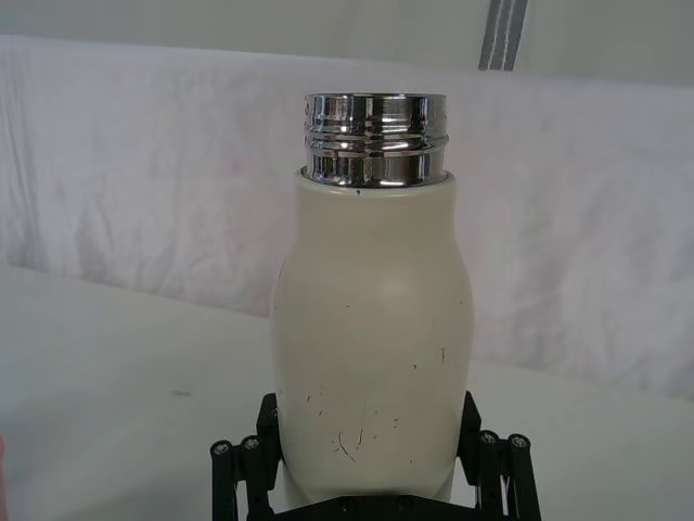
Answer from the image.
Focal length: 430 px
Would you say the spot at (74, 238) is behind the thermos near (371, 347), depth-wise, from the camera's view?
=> Yes
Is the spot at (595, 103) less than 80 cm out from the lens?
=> Yes
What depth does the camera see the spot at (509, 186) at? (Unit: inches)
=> Somewhere near 18.7 in.
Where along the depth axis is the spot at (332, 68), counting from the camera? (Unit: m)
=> Roughly 0.481 m from the viewpoint.
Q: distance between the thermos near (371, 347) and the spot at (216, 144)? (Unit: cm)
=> It comes to 50.2 cm.
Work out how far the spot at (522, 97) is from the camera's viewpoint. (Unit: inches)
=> Close to 17.4 in.
